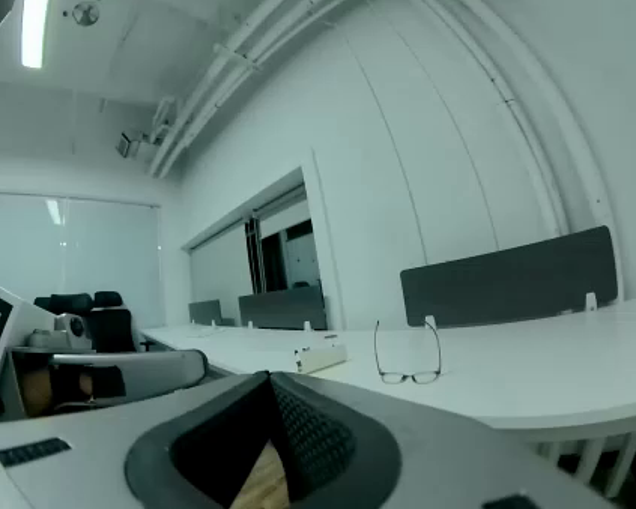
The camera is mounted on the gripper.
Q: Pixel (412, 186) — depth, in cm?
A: about 108.6 cm
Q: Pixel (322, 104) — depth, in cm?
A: about 140.1 cm
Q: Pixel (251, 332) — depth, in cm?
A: about 146.0 cm
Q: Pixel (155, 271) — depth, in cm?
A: about 234.0 cm
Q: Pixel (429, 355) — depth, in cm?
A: about 63.3 cm
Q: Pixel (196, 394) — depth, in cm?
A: about 7.3 cm
